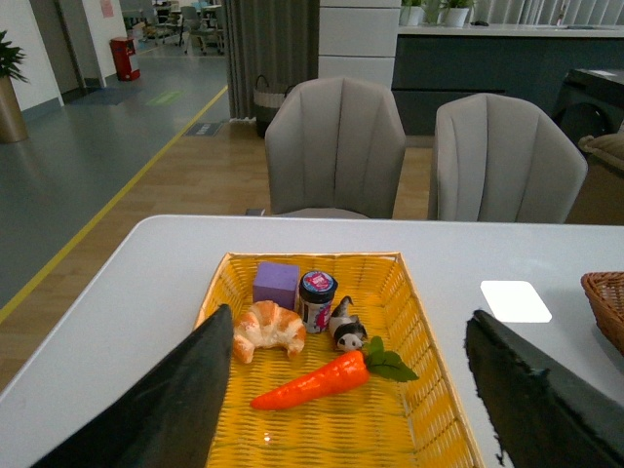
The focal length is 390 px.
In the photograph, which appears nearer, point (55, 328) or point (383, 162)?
point (55, 328)

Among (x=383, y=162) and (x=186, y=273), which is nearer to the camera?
(x=186, y=273)

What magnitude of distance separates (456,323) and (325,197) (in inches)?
31.93

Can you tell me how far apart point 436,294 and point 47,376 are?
567mm

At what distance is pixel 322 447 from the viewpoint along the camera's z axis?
405mm

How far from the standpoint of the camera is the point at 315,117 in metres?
1.178

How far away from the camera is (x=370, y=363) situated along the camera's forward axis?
18.40 inches

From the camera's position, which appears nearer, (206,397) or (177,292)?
(206,397)

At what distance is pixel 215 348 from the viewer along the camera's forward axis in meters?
0.085

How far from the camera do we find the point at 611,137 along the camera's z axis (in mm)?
1663

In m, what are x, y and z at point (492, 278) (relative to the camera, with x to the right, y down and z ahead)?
(0.318, 0.069, 0.678)

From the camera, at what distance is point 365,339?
1.666ft

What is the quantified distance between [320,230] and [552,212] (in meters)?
0.698

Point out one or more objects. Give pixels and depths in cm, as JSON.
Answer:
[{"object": "yellow tray", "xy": [429, 391], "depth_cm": 42.4}]

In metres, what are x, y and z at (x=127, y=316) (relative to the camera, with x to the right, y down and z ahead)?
(-0.280, 0.118, 0.586)

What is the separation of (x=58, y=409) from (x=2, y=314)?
1.524 meters

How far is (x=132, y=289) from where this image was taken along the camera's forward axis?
64.4cm

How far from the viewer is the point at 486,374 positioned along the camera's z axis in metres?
0.088
